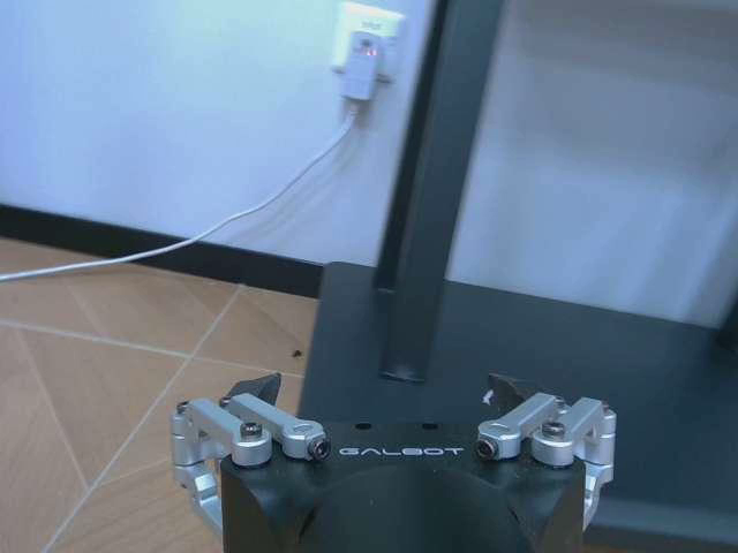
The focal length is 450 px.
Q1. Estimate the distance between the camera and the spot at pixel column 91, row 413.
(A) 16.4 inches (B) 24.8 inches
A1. (A)

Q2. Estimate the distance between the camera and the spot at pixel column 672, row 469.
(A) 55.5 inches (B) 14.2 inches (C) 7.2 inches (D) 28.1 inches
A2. (B)

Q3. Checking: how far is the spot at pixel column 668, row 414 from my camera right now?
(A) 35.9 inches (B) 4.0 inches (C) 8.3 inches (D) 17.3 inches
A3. (D)

